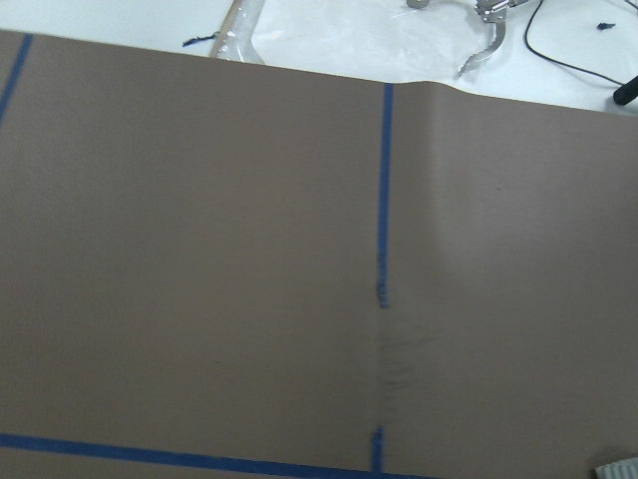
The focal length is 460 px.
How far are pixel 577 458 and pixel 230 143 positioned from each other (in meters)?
0.440

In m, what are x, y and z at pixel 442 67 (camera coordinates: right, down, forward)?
(0.175, -0.250, 0.663)

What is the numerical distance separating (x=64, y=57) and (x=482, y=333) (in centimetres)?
52.7

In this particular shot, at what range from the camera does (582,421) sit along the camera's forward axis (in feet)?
1.354

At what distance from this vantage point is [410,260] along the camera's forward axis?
0.454 m

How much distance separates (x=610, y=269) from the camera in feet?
1.522

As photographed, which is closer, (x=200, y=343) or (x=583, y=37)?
(x=200, y=343)

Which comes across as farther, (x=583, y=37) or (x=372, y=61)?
(x=583, y=37)

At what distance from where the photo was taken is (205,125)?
1.612 feet

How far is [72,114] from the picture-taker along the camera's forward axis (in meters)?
0.486

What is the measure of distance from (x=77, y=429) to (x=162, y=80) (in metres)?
0.356

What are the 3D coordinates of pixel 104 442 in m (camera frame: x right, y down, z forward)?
(-0.179, 0.167, 0.385)

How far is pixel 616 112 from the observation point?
657 millimetres

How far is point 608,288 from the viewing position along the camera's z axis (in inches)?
18.00

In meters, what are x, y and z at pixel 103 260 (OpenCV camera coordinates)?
(-0.203, 0.017, 0.436)

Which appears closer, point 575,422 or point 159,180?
point 575,422

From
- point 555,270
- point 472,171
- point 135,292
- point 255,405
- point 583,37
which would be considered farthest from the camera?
point 583,37

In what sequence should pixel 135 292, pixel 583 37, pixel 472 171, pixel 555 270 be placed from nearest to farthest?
pixel 135 292, pixel 555 270, pixel 472 171, pixel 583 37

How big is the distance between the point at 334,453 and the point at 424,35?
579mm

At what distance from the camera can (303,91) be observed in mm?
513

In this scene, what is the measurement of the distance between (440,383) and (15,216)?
431 millimetres

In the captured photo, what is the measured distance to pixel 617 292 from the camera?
1.497 ft

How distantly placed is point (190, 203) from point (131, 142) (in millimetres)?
95
